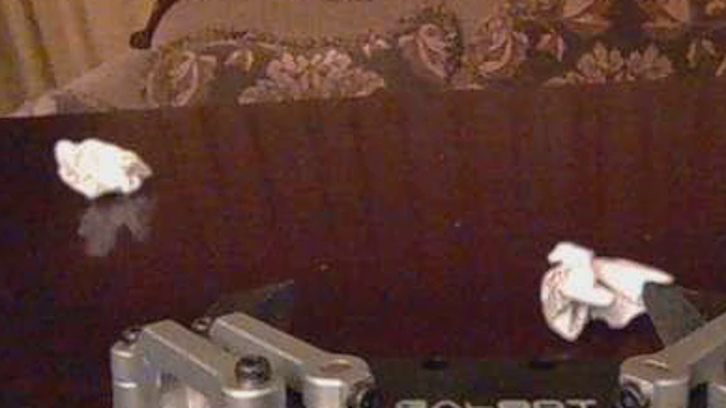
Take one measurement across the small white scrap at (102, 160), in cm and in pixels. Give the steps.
True size ≈ 3.5 cm
Endpoints: (101, 142), (105, 194)
Size in pixels = sqrt((105 - 101)^2 + (194 - 142)^2) = 52 px
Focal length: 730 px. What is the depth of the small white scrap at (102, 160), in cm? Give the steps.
Distance from the camera = focal length * true size / size in pixels = 730 * 3.5 / 52 = 49.1 cm
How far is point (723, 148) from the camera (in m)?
0.467
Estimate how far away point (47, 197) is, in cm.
50.9
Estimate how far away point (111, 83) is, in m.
1.646
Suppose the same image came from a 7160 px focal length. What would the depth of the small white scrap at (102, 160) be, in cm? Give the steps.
Distance from the camera = focal length * true size / size in pixels = 7160 * 3.5 / 52 = 481.9 cm
